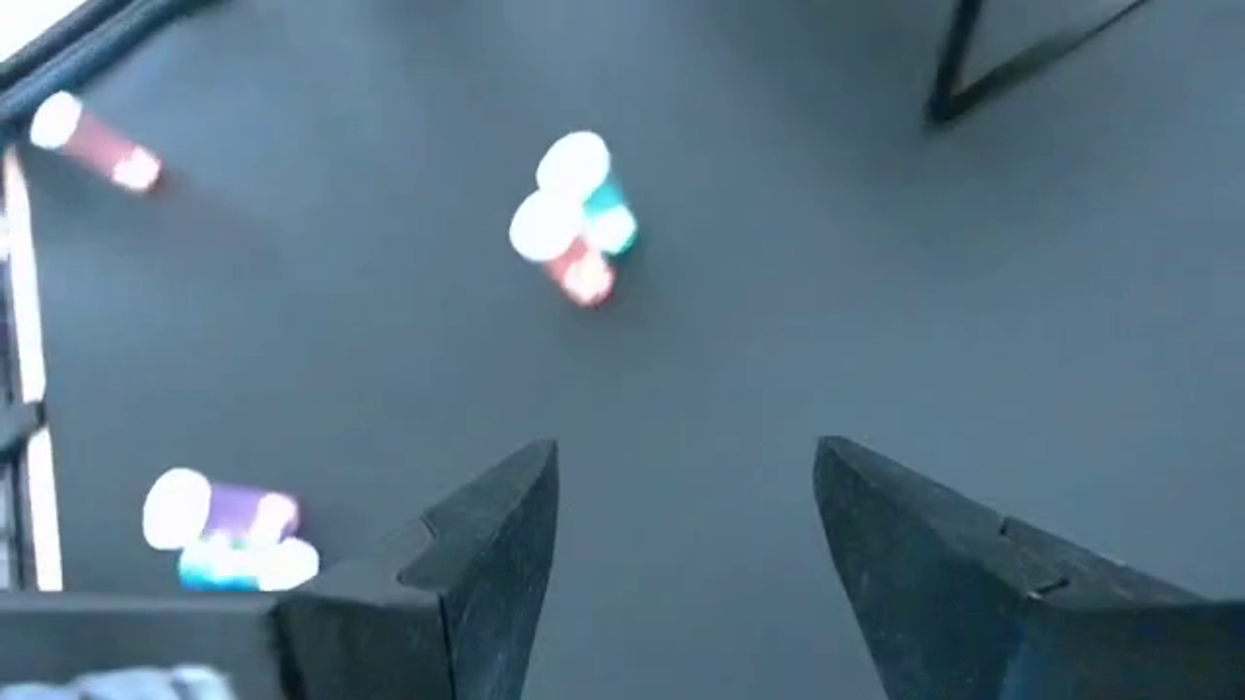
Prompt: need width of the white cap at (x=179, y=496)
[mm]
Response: Maybe 27 mm.

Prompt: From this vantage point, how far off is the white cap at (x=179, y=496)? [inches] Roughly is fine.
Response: The camera is 10 in from the white cap at (x=179, y=496).

